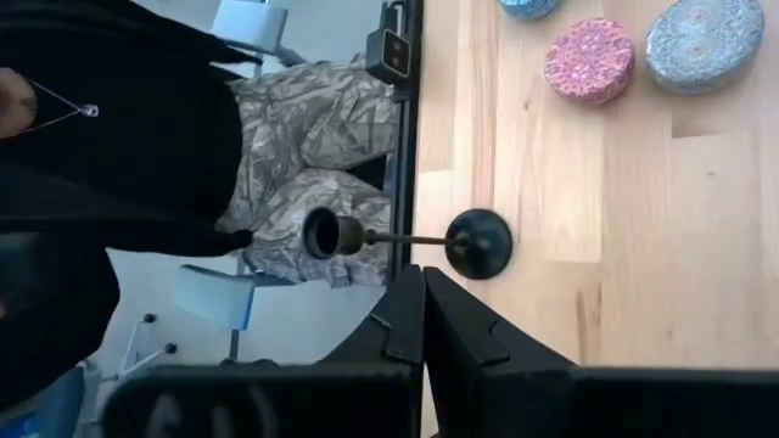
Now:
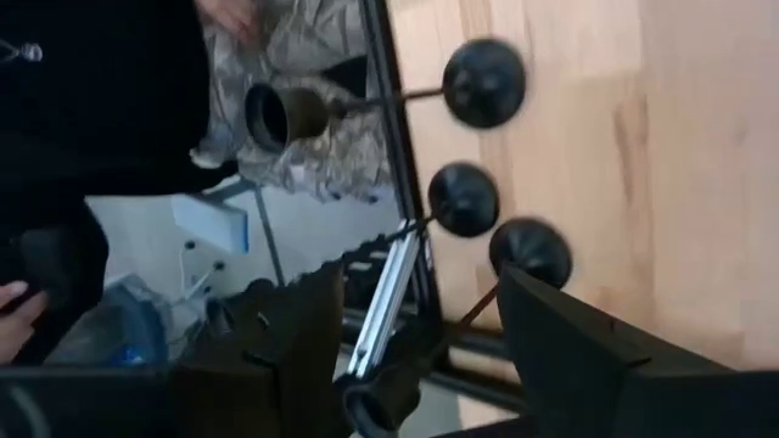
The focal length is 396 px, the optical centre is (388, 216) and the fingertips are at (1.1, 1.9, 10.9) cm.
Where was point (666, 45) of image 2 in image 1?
[618, 255]
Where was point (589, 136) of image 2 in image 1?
[555, 306]
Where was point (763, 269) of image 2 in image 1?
out of view
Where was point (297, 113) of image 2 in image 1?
[347, 235]
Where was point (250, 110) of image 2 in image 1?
[308, 224]
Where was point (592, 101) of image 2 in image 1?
[561, 280]
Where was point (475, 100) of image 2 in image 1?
[469, 254]
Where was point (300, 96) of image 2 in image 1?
[349, 222]
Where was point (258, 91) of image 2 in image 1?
[320, 213]
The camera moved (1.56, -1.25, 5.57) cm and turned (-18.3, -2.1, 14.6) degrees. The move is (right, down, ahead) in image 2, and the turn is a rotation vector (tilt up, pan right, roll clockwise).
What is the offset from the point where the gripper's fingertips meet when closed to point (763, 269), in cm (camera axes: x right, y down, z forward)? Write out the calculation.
In image 1: out of view, so can't triangulate
Depth by eye ≈ 23.4 cm
Right of the camera ≈ 22.4 cm
Down from the camera ≈ 3.2 cm
Offset = (right, down, depth) − fingertips = (22.4, 3.2, 23.4) − (1.1, 1.9, 10.9) = (21.3, 1.3, 12.5) cm
Is that point where the fingertips would close? no
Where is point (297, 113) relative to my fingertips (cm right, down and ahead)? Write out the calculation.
In image 1: (347, 235)
Lens distortion: small
With the camera's turn undone = (347, 235) rotated by (18.3, 2.1, -14.6) degrees = (350, 116)
Disparity in x = 350 − 297 = 53 px
Pixels from centre = 350 − 388 = -38 px
Depth = (focal length × move right − pixels from centre × move ahead) ÷ disparity = (396 × 1.56 − (-38) × 5.57) ÷ 53 = (617.76 − (-211.66)) ÷ 53 = 829.42 ÷ 53 = 15.6 cm
Right of the camera = (x − centre x) × depth ÷ focal length = (297 − 388) × 15.6 ÷ 396 = -3.6 cm
Down from the camera = (y − centre y) × depth ÷ focal length = (113 − 216) × 15.6 ÷ 396 = -4.1 cm
Offset = (right, down, depth) − fingertips = (-3.6, -4.1, 15.6) − (1.1, 1.9, 10.9) = (-4.7, -6.0, 4.7) cm
Is that point where the fingertips would close? no
